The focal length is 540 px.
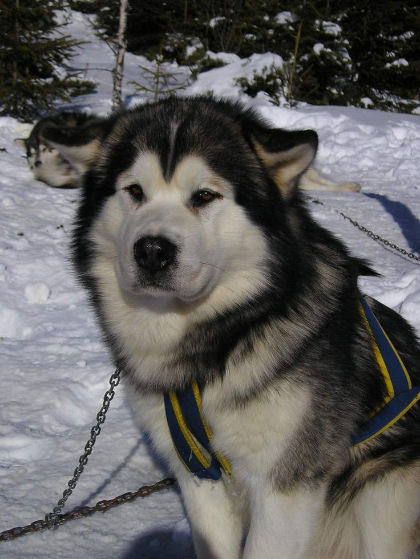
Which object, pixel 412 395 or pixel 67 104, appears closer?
pixel 412 395

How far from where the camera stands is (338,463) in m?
2.04

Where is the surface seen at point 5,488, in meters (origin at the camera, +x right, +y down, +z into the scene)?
(-1.03, 1.06, 2.75)

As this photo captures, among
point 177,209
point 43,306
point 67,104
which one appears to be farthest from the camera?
point 67,104

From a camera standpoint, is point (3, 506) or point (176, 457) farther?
point (3, 506)

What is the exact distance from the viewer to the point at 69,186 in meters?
7.05

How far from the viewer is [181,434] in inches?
81.5

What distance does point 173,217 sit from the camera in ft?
6.07

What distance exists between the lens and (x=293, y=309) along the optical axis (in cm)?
205

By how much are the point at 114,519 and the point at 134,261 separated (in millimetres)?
1467

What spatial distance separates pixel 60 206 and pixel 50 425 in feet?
12.1

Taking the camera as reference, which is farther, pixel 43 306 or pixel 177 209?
pixel 43 306

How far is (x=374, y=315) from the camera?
2.35 metres

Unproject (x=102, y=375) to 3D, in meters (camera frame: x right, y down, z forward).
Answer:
(-0.73, 0.65, 3.66)

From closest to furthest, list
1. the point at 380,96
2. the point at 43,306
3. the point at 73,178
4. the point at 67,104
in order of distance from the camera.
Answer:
the point at 43,306
the point at 73,178
the point at 67,104
the point at 380,96

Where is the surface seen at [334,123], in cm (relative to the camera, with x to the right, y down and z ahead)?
(227, -285, 991)

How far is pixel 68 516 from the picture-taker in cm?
253

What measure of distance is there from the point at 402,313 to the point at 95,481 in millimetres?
2545

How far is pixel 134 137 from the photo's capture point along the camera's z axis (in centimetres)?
206

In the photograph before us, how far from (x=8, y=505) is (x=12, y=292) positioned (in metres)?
2.32

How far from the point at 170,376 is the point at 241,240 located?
60 cm

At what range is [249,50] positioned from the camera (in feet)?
50.5

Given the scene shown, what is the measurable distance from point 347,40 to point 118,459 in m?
15.9
